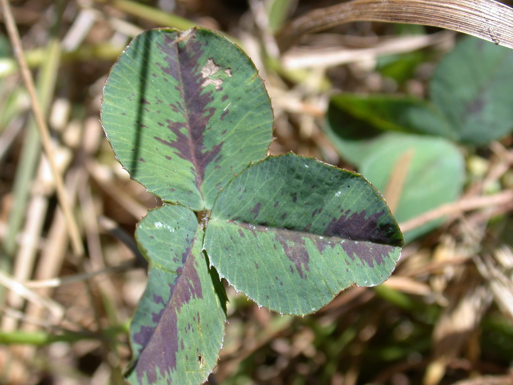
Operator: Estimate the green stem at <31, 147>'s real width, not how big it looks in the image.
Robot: About 0.2 cm, judging by the image.
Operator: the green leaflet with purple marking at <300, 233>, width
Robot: 1.3 cm
